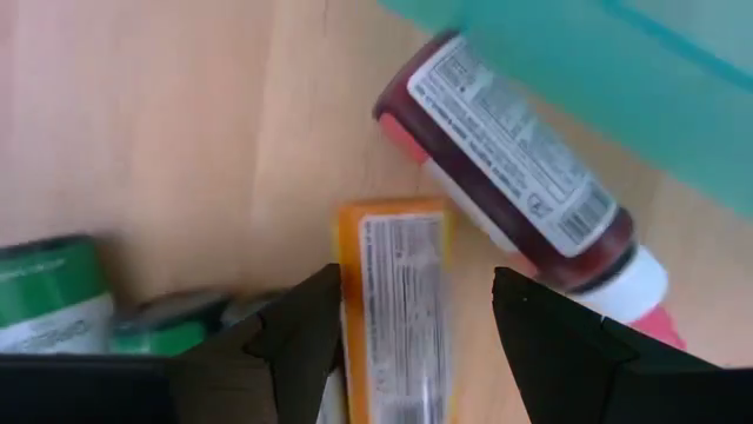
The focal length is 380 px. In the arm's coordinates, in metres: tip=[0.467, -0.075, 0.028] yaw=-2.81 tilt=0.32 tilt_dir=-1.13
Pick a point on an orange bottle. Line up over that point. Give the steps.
Orange bottle: at (393, 307)
Spot straight below the gripper: (415, 282)
Offset right in the picture ≈ -0.006 m
Offset up in the picture ≈ -0.005 m
Picture right, in the arm's axes = (cos(yaw), sin(yaw)) = (cos(-2.81), sin(-2.81)) = (-0.946, -0.326)
Picture up, in the arm's axes = (-sin(yaw), cos(yaw)) = (0.326, -0.946)
Move = offset right * picture right + offset up * picture up = -0.006 * (-0.946, -0.326) + (-0.005) * (0.326, -0.946) = (0.004, 0.007) m
New position = tip + move = (0.467, -0.075) + (0.004, 0.007) = (0.471, -0.068) m
Length of the move = sqrt(0.004^2 + 0.007^2) = 0.008 m
Lined up before the move (within 0.02 m)? 0.008 < 0.02, so yes
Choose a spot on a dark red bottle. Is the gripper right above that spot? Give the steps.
Dark red bottle: at (505, 165)
Spot straight below the gripper: (415, 282)
Offset right in the picture ≈ 0.023 m
Offset up in the picture ≈ 0.032 m
Picture right, in the arm's axes = (cos(yaw), sin(yaw)) = (cos(-2.81), sin(-2.81)) = (-0.946, -0.326)
Picture up, in the arm's axes = (-sin(yaw), cos(yaw)) = (0.326, -0.946)
Move = offset right * picture right + offset up * picture up = 0.023 * (-0.946, -0.326) + 0.032 * (0.326, -0.946) = (-0.011, -0.038) m
New position = tip + move = (0.467, -0.075) + (-0.011, -0.038) = (0.456, -0.113) m
Length of the move = sqrt((-0.011)^2 + (-0.038)^2) = 0.040 m
Lined up (within 0.02 m)? 0.040 >= 0.02, so no
